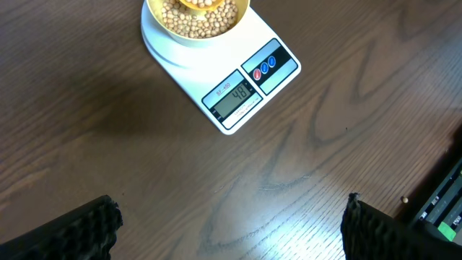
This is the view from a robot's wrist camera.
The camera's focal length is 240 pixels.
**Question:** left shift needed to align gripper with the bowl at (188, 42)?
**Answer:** yes

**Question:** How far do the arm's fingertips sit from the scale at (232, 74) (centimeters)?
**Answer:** 25.0

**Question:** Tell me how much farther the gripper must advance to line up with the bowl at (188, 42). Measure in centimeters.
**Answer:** 21.7

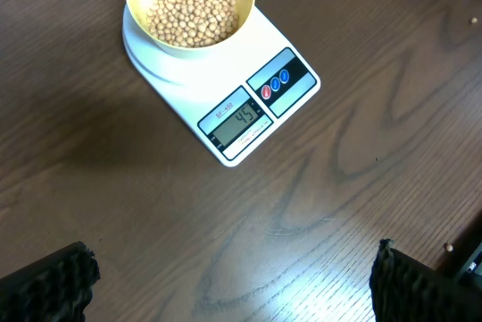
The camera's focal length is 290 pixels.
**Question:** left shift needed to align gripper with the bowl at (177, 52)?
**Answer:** yes

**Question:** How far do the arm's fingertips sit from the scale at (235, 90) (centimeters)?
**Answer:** 25.1

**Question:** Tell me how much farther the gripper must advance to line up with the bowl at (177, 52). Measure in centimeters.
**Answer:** 21.7

